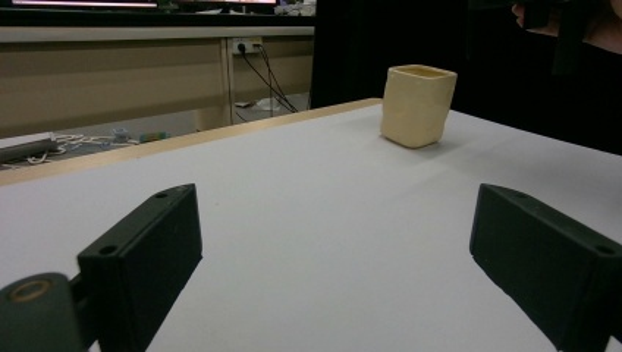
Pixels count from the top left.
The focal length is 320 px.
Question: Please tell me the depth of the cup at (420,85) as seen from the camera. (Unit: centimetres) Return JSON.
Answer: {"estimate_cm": 44.5}

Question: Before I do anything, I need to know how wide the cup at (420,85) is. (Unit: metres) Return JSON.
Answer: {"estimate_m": 0.099}

